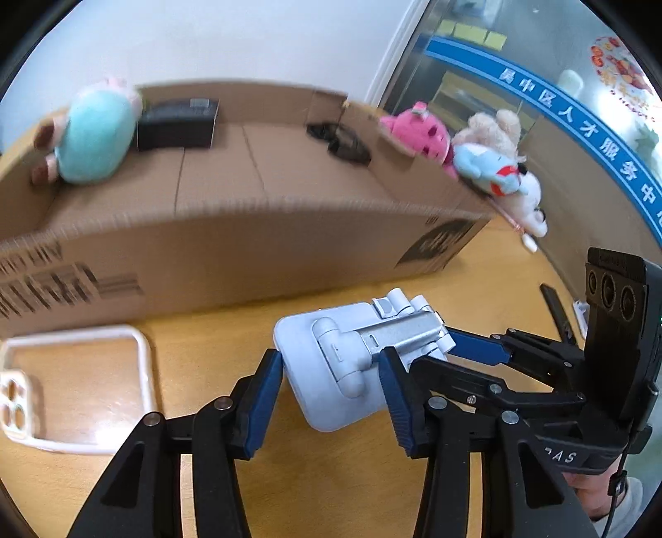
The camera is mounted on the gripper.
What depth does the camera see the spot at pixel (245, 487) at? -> Around 9.9 centimeters
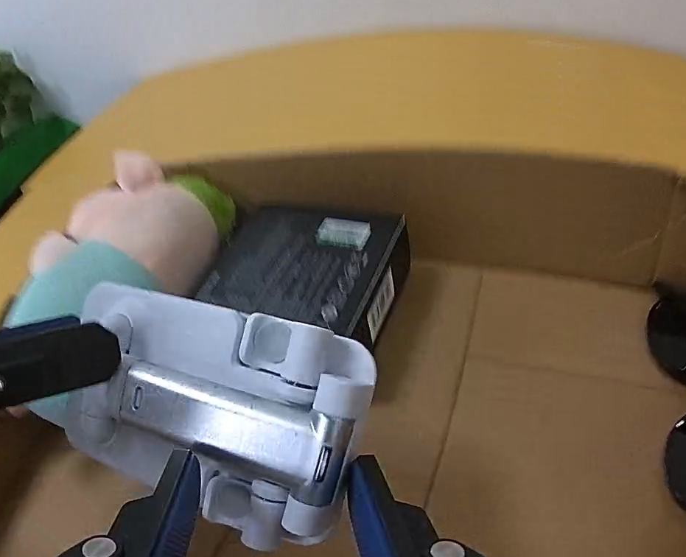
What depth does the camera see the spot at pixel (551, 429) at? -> Around 20.9 centimeters
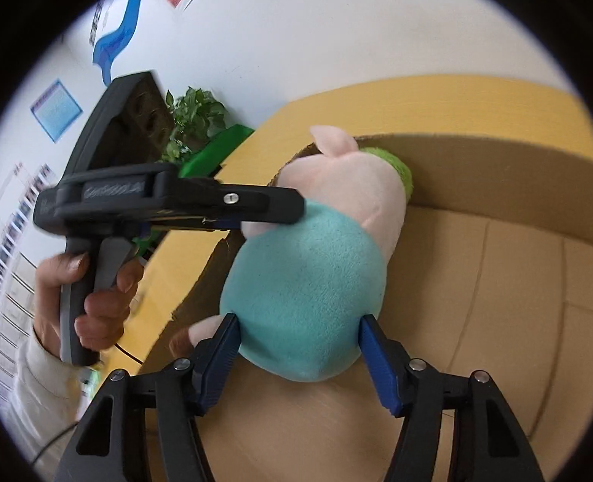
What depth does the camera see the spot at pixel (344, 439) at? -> Around 12.0 centimeters
